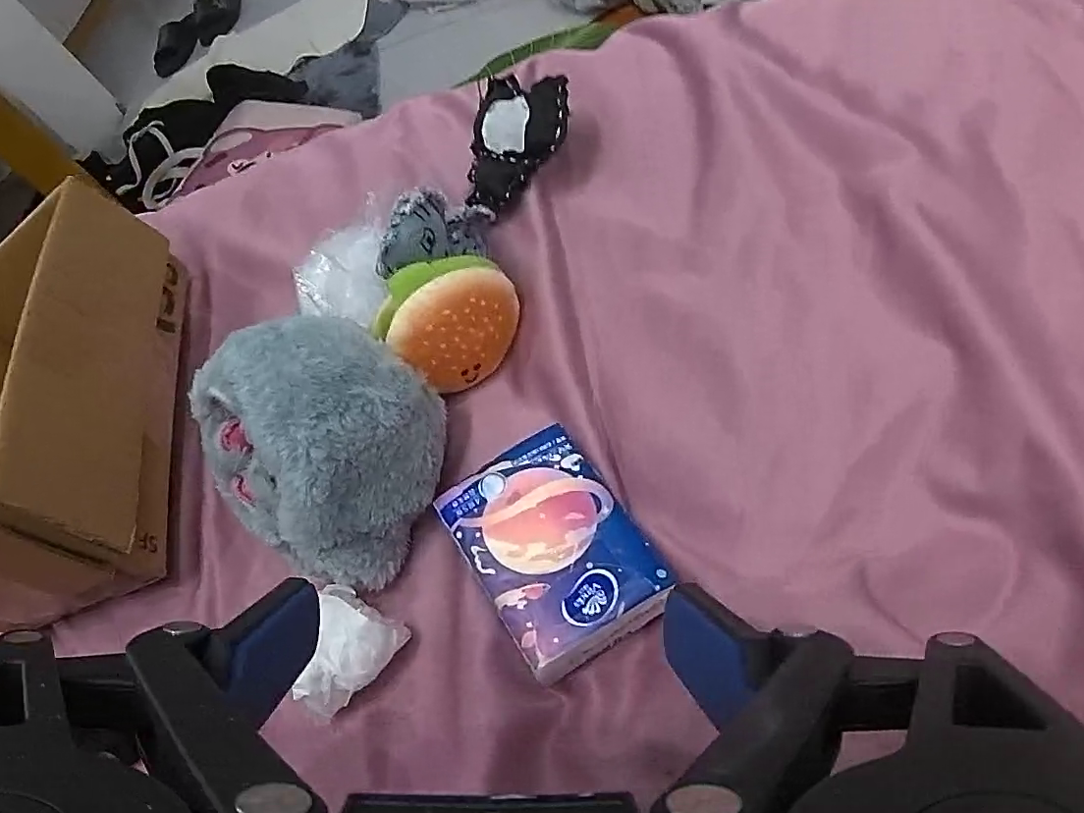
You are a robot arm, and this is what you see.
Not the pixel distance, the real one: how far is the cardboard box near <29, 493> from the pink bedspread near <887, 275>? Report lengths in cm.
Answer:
approx. 32.7 centimeters
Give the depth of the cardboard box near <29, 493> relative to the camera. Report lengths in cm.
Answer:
approx. 24.0 centimeters
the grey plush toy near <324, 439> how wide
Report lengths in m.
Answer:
approx. 0.091 meters
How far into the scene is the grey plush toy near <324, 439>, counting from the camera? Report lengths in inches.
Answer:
approx. 8.9 inches
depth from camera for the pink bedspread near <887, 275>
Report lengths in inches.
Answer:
approx. 9.0 inches
